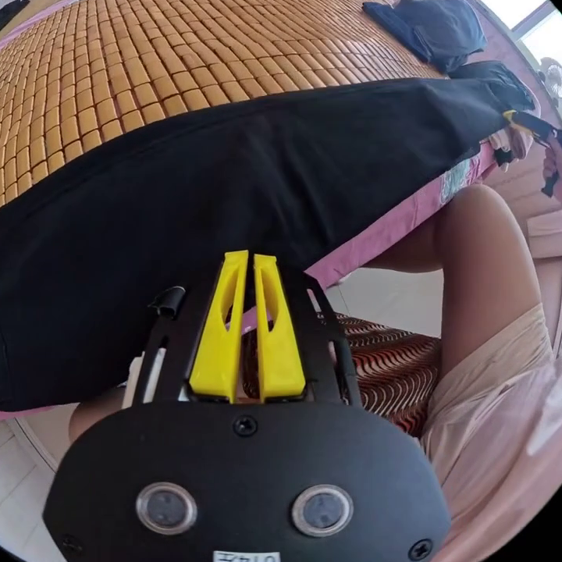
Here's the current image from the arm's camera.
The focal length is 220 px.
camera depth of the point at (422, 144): 25 centimeters
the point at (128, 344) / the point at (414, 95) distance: 54 centimeters
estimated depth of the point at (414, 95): 26 centimeters
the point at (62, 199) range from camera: 13 centimeters
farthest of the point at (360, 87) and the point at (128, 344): The point at (360, 87)
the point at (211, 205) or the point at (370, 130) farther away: The point at (370, 130)
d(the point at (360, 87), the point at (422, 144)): 13 centimeters
